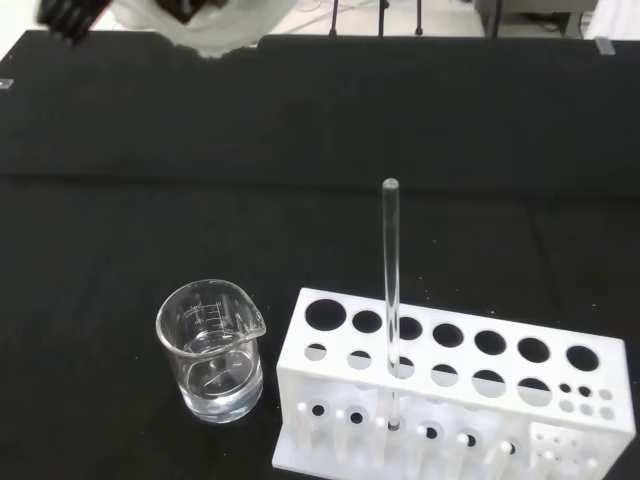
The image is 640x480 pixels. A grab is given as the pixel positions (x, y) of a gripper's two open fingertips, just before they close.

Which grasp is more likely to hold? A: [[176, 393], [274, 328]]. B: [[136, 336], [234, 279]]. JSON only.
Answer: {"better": "A", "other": "slips"}

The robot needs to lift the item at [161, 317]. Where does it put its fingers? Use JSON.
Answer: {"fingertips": [[151, 357], [273, 322]]}

